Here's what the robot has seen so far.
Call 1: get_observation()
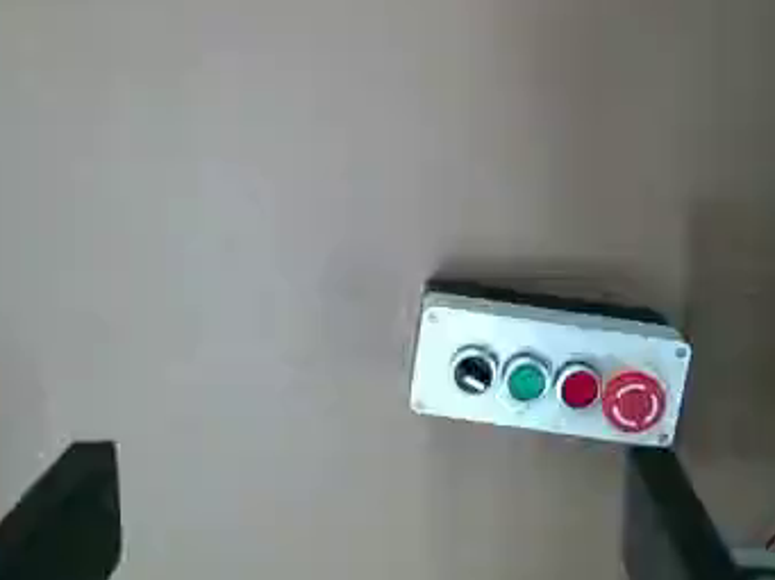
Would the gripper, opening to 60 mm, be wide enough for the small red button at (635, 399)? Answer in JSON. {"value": true}
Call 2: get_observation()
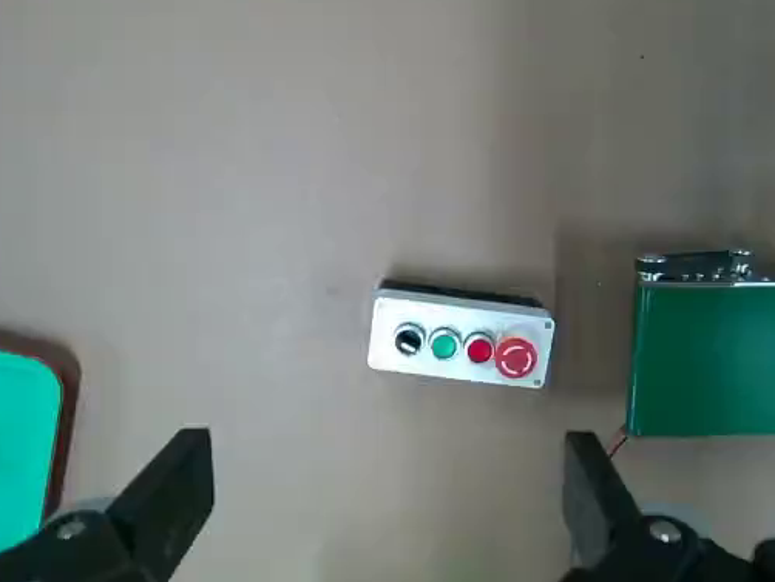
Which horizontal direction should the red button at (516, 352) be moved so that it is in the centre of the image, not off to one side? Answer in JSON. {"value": "left"}
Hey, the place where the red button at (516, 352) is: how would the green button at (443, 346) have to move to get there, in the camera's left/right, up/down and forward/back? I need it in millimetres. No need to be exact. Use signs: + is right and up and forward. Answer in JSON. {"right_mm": 66, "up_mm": -5, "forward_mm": -6}
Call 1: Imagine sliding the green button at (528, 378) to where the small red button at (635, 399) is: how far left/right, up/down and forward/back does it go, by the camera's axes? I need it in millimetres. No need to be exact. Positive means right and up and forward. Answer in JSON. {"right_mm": 64, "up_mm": -11, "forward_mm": -7}
